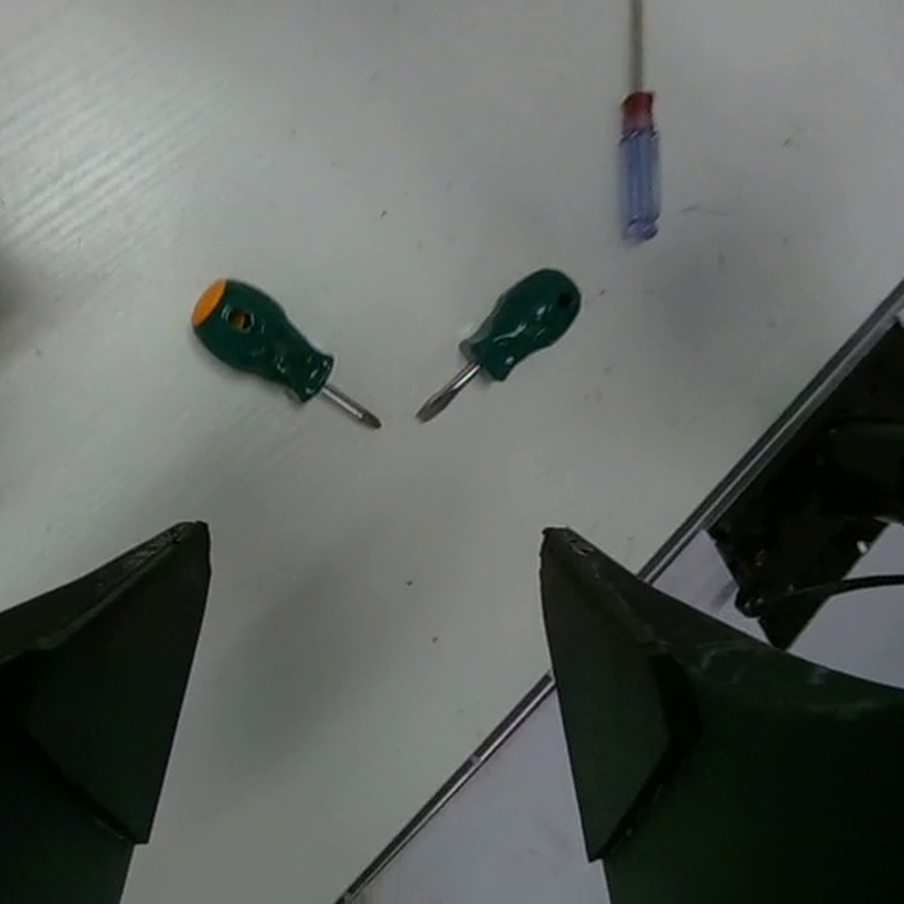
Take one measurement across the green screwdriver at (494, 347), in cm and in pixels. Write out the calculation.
Real size: about 2.7 cm
Edges: (479, 328), (512, 371)
Size in the image = sqrt((512 - 479)^2 + (371 - 328)^2) = 54 px
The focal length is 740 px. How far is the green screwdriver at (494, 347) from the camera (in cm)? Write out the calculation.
Depth = focal length * real size / size in the image = 740 * 2.7 / 54 = 37.0 cm
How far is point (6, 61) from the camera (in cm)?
27.7
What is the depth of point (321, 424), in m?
0.34
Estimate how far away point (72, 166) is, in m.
0.29
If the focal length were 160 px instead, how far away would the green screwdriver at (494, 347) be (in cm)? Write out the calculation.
Depth = focal length * real size / size in the image = 160 * 2.7 / 54 = 8.0 cm
